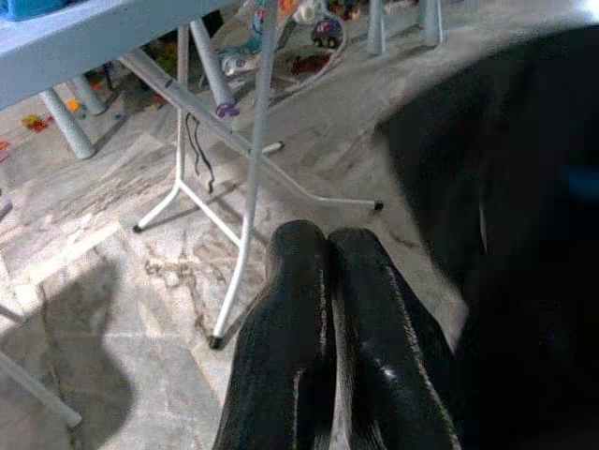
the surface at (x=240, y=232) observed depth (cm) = 112.5
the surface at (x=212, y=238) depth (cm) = 112.8
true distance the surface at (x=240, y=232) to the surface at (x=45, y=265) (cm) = 63.2
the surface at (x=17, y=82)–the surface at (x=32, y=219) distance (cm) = 124.6
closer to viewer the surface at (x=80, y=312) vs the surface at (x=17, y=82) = surface at (x=17, y=82)
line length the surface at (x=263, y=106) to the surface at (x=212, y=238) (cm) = 51.0
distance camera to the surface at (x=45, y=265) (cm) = 118.6
